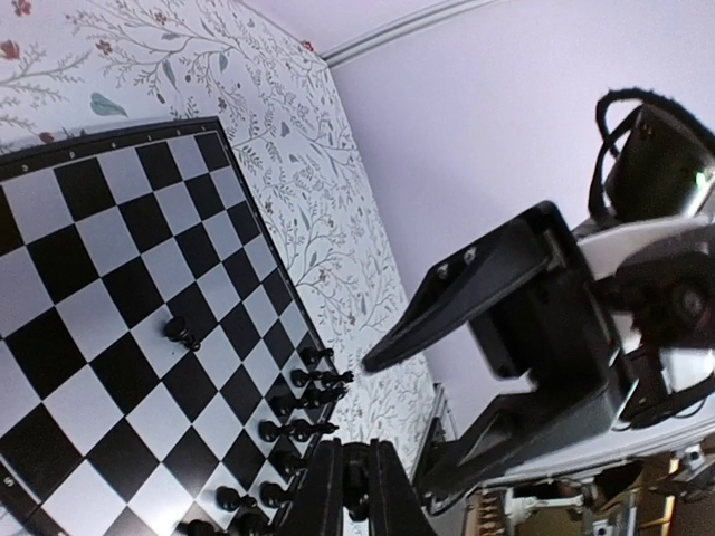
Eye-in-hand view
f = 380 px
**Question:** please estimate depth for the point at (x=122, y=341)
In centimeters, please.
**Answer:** Its depth is about 17 centimeters.

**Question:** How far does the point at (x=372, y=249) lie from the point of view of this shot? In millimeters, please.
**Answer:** It's about 618 millimeters away.

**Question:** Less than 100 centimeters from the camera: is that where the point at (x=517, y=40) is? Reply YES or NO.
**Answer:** YES

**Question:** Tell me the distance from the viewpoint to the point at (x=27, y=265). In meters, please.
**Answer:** I'd say 0.13 meters.

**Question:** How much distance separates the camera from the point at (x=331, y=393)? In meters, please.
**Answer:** Depth: 0.30 meters.

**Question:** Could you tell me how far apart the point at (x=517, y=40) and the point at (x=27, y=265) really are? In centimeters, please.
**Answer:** approx 81 centimeters

